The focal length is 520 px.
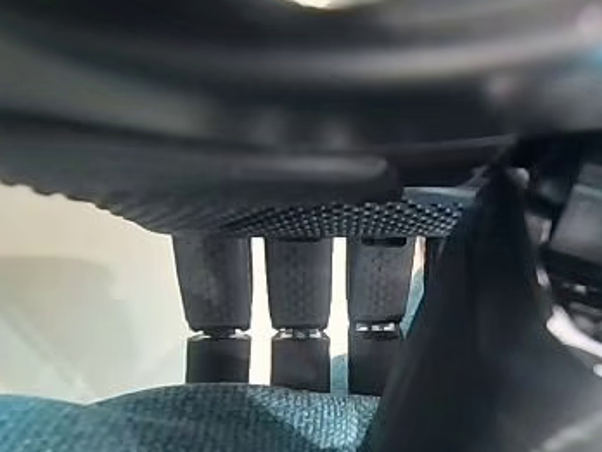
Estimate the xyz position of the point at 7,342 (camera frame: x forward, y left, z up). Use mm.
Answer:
(354, 188, -76)

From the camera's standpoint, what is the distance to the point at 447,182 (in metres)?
0.07

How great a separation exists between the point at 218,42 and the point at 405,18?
1.7cm

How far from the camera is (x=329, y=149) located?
0.06 m

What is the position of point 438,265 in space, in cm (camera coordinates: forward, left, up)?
(7.2, -1.9, -0.6)

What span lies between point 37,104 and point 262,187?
0.082 feet

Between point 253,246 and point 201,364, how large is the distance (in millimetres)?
35

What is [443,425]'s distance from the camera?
0.194 ft

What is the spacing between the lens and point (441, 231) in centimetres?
9.0

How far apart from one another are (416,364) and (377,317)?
7.6cm

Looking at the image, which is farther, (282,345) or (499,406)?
(282,345)

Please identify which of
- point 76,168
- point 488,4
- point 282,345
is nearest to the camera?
point 488,4

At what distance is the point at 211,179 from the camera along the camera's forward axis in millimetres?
66

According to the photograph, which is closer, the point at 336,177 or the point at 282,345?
the point at 336,177

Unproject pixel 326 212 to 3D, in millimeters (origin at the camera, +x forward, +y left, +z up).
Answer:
(84, -4, 2)

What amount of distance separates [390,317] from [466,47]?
0.341ft

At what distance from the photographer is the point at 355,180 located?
6.5 cm

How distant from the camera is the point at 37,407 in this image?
3.72 inches

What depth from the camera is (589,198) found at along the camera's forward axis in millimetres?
54

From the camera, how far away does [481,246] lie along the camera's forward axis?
0.201ft

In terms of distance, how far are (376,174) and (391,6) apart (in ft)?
0.07

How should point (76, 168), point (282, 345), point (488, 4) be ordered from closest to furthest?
point (488, 4) < point (76, 168) < point (282, 345)
